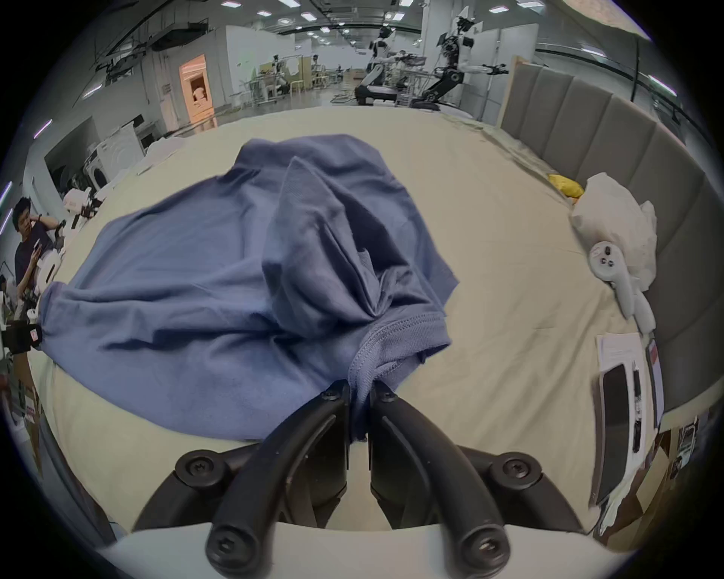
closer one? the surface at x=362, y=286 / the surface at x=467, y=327 the surface at x=362, y=286
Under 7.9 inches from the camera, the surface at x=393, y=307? yes
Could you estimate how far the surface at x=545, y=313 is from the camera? around 6.3 inches
